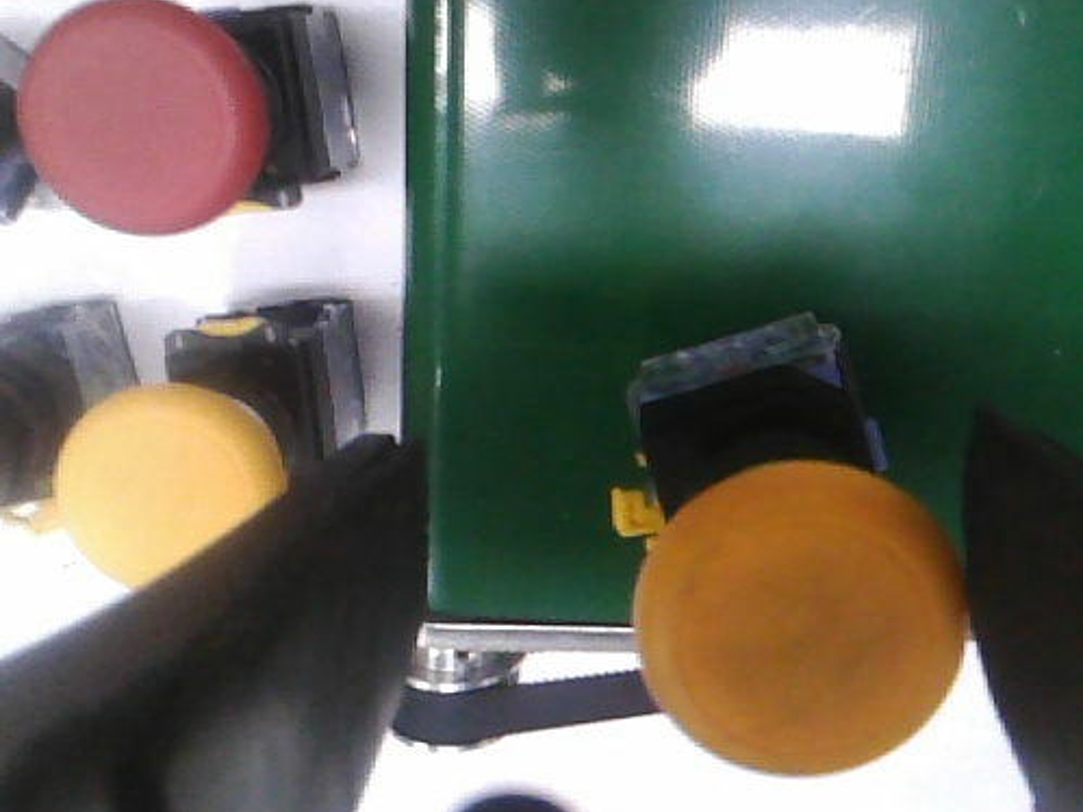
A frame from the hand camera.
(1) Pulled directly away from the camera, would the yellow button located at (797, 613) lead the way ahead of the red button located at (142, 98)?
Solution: No
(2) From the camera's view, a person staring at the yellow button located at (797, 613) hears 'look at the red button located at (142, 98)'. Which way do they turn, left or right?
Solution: Left
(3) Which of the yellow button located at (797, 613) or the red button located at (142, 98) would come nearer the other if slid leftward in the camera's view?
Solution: The yellow button
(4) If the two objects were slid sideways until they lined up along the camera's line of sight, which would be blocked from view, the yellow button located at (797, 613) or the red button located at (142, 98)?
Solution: The red button
